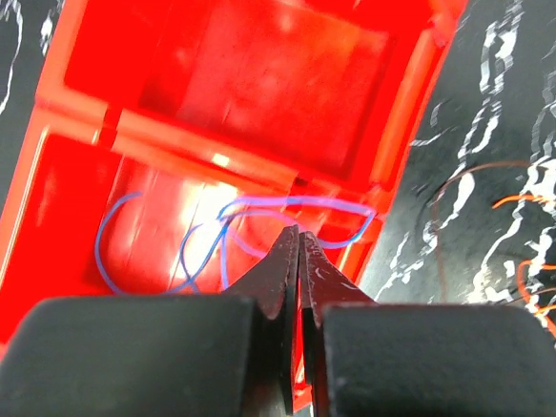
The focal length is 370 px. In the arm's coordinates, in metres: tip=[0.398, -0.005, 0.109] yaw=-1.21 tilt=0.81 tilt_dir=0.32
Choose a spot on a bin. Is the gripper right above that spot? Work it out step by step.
Bin: pixel (238, 64)
Going straight down, the gripper lands at: (296, 212)
Error right in the picture ≈ -0.038 m
Error up in the picture ≈ 0.095 m
Picture right, in the arm's axes = (cos(yaw), sin(yaw)) = (cos(-1.21), sin(-1.21)) = (0.353, -0.936)
Picture up, in the arm's axes = (-sin(yaw), cos(yaw)) = (0.936, 0.353)
Move = error right · picture right + error up · picture up = -0.038 · (0.353, -0.936) + 0.095 · (0.936, 0.353) = (0.076, 0.069) m
New position = tip + move = (0.398, -0.005) + (0.076, 0.069) = (0.474, 0.064) m
Distance to move = √(0.076² + 0.069²) = 0.103 m
Lined up (within 0.02 m)? 0.103 ≥ 0.02, so no
